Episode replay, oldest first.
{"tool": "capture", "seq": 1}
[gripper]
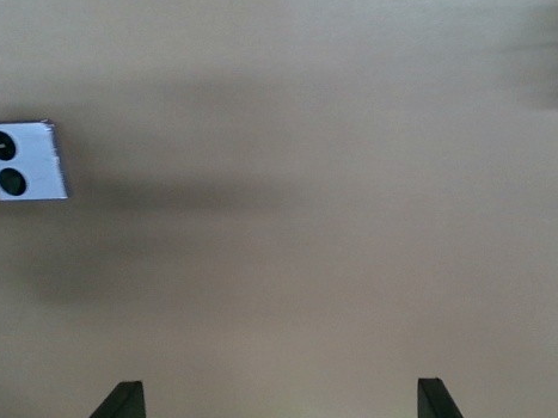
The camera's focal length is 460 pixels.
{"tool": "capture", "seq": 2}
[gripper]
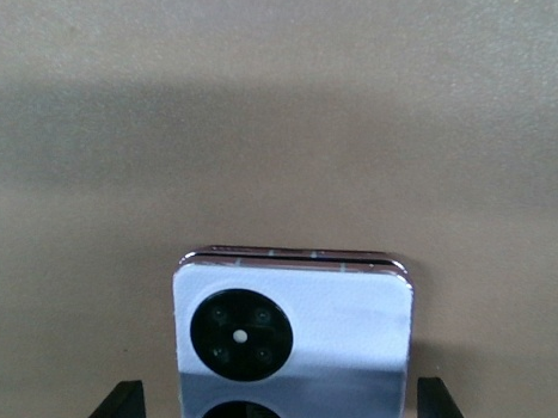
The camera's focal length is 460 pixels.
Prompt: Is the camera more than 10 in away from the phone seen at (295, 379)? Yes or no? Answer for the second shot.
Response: No.

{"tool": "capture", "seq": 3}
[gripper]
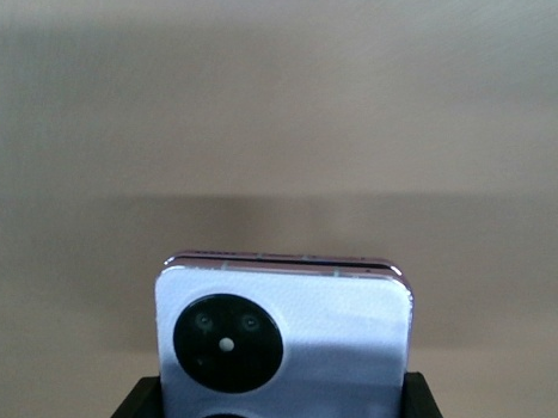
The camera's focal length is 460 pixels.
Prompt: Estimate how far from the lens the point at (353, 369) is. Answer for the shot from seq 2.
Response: About 5.7 in.

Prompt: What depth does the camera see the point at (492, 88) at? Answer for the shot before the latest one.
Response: Around 5.3 in.

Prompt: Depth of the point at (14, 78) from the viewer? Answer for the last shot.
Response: 8.3 in from the camera.

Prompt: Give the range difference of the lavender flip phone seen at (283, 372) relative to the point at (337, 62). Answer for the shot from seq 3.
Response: Just about -2.5 in.

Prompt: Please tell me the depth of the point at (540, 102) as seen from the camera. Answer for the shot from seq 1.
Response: Roughly 18.1 in.

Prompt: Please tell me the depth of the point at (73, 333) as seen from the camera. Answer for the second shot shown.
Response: Around 7.0 in.

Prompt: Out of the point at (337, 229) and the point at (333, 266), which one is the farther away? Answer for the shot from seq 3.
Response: I think the point at (337, 229).

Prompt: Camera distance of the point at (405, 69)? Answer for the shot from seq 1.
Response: 18.2 in from the camera.

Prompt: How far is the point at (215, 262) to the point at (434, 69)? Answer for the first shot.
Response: Straight line: 12.8 in.

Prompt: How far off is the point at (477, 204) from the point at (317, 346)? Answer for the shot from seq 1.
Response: Best guess: 10.5 in.

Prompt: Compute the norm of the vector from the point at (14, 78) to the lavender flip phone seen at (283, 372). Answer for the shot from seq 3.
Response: approx 6.8 in

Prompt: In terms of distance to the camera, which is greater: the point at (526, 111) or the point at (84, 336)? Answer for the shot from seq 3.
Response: The point at (84, 336) is further.

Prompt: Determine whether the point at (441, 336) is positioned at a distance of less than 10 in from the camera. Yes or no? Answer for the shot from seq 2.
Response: Yes.

